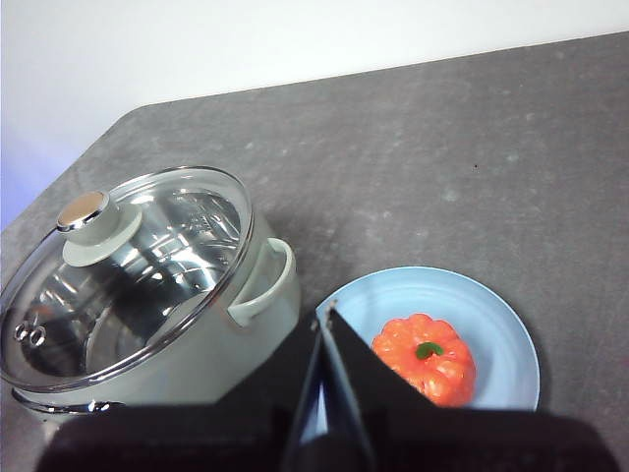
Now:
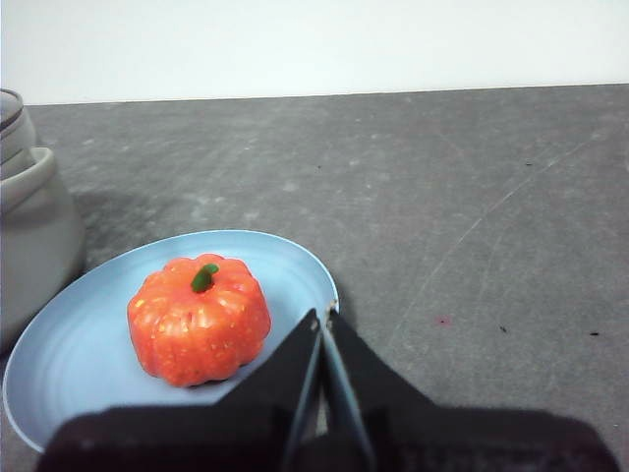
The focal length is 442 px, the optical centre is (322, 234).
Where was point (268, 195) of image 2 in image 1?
[432, 207]
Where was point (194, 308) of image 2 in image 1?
[424, 378]
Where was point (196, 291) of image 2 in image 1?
[419, 358]
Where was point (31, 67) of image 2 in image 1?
[179, 67]
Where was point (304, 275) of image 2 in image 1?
[492, 314]
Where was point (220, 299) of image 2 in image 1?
[441, 367]
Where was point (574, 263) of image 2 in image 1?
out of view
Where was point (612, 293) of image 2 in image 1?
out of view
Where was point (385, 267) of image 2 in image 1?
[568, 299]
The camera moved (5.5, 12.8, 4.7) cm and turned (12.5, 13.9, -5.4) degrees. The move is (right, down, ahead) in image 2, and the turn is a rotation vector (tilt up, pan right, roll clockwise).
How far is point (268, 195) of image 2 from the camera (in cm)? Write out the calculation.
Match in image 1: (432, 207)
Lens distortion: small
Corrected for the turn = (432, 207) rotated by (-12.5, -13.9, 5.4) degrees = (320, 309)
Shift in y = 309 - 195 = 114 px
Pixels from centre = 309 - 234 = 75 px
Depth = (focal length · move down - pixels from centre · move ahead) / shift = (442 · 12.8 - 75 · 4.7) / 114 = (5657.6 - 352.5) / 114 = 5305.1 / 114 = 46.5 cm
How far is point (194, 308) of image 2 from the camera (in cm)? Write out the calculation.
Match in image 1: (424, 378)
Lens distortion: small
Corrected for the turn = (424, 378) rotated by (-12.5, -13.9, 5.4) degrees = (300, 495)
Shift in y = 495 - 308 = 187 px
Pixels from centre = 495 - 234 = 261 px
Depth = (focal length · move down - pixels from centre · move ahead) / shift = (442 · 12.8 - 261 · 4.7) / 187 = (5657.6 - 1226.7) / 187 = 4430.9 / 187 = 23.7 cm
